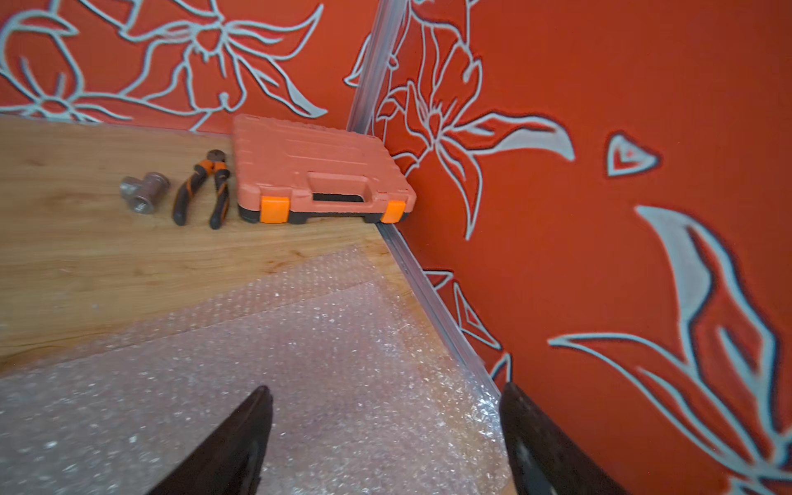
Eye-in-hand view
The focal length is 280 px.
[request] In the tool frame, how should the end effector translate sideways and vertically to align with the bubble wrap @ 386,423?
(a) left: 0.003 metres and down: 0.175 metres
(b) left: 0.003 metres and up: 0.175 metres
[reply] a
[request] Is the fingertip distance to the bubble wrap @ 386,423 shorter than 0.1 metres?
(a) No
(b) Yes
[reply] a
